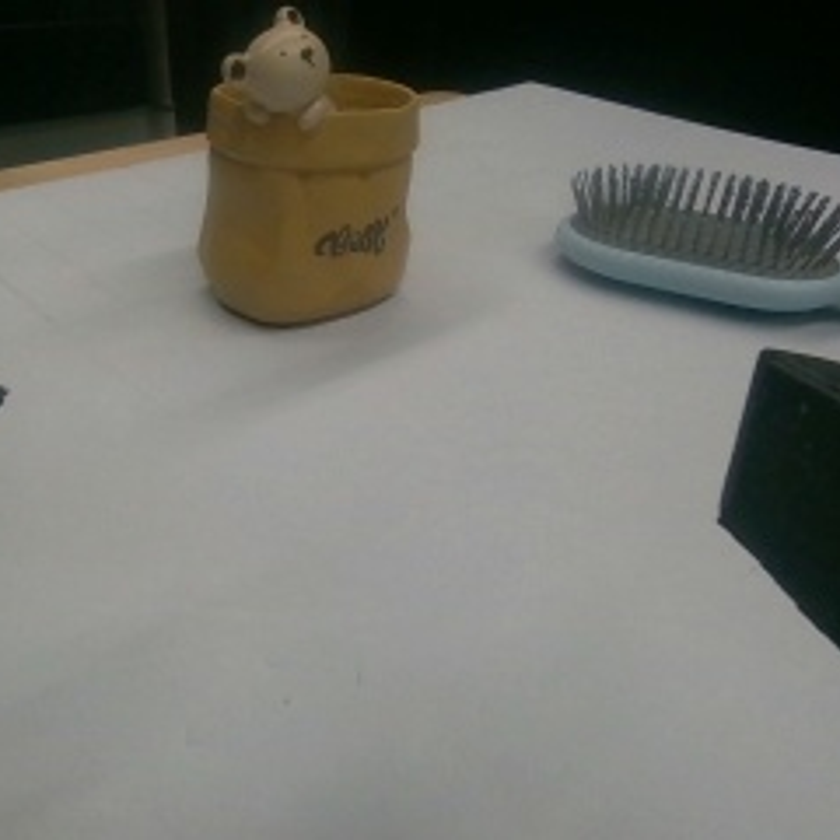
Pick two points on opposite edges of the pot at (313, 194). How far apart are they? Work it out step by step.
Actual span ~ 9.7 cm
Edges: (206, 193), (405, 204)
Span in pixels = sqrt((405 - 206)**2 + (204 - 193)**2) = 199 px
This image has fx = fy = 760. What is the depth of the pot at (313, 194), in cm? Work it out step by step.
Depth = focal length * actual span / span in pixels = 760 * 9.7 / 199 = 37.0 cm
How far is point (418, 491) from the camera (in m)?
0.285
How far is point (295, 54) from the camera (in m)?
0.304
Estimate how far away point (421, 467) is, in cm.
29.6
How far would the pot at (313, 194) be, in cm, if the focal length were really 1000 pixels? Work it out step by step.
Depth = focal length * actual span / span in pixels = 1000 * 9.7 / 199 = 48.7 cm
